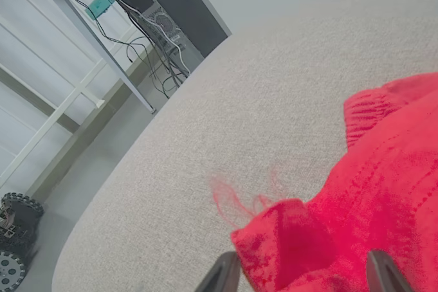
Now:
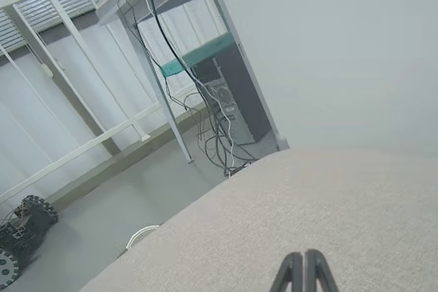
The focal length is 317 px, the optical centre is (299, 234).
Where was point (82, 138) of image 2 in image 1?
[36, 122]
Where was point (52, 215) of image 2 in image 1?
[36, 208]
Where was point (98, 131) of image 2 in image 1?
[49, 110]
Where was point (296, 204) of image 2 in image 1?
[270, 55]
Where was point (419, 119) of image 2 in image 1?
out of view
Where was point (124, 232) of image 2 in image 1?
hidden
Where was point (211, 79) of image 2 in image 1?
[145, 8]
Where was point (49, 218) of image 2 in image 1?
[35, 211]
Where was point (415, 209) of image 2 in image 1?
out of view
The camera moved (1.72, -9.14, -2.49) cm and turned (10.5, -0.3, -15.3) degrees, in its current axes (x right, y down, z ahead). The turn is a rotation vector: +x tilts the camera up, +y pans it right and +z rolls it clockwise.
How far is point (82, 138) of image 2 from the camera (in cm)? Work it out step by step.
Match in image 1: (36, 122)
Lens distortion: too large to triangulate
Depth by eye ≈ 183.7 cm
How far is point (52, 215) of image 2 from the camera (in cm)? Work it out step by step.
Match in image 1: (36, 208)
Lens distortion: too large to triangulate
Depth by eye ≈ 163.1 cm
